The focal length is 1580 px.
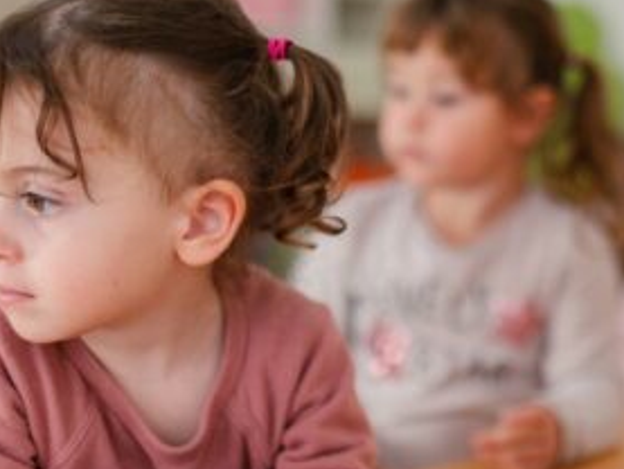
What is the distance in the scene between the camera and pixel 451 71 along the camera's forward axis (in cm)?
178

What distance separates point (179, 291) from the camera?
100cm

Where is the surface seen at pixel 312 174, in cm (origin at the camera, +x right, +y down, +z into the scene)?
(0, -4, 105)

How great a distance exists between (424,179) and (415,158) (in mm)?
30

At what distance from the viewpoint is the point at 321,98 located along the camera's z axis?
103 cm

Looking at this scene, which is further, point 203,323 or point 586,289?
point 586,289

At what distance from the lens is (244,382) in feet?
3.27

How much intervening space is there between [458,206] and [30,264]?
966 mm

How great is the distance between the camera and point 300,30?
3585 millimetres

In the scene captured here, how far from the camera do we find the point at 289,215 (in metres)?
1.07

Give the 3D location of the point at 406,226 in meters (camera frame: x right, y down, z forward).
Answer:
(0.11, -0.01, 1.83)

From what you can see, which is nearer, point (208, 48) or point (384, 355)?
point (208, 48)

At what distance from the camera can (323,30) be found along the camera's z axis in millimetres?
3629

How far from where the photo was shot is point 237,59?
3.23 feet

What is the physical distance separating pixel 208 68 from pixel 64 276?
15 cm

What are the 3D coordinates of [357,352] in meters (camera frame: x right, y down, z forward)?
(0.05, 0.14, 1.82)

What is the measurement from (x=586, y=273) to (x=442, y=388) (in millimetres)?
207

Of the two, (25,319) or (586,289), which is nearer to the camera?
(25,319)

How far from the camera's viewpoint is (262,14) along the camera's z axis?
349 cm

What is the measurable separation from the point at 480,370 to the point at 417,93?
0.32 m

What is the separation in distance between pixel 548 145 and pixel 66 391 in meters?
1.16
